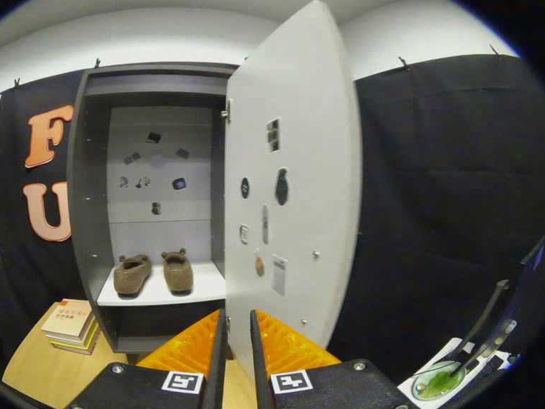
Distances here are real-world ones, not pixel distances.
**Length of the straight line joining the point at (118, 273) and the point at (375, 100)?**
130.7cm

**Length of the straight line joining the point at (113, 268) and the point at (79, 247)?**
28.0cm

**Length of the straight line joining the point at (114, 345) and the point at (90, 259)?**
29.3cm

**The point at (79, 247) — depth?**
36.6cm

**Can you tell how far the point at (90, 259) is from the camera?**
42.0cm

